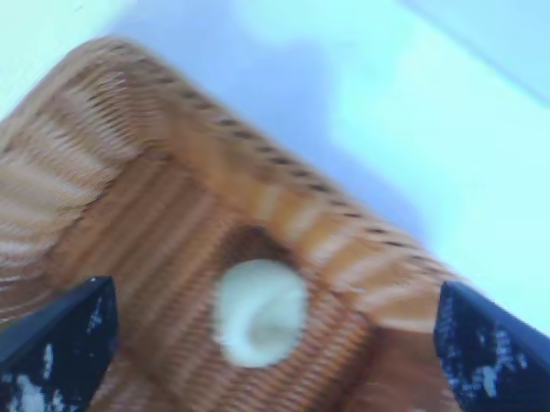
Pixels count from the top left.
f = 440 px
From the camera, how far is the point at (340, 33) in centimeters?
31.5 centimeters.

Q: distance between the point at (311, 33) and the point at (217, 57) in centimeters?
6.9 centimeters.

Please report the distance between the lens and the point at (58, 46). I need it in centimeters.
32.1 centimeters.

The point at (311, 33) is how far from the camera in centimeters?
31.6 centimeters.

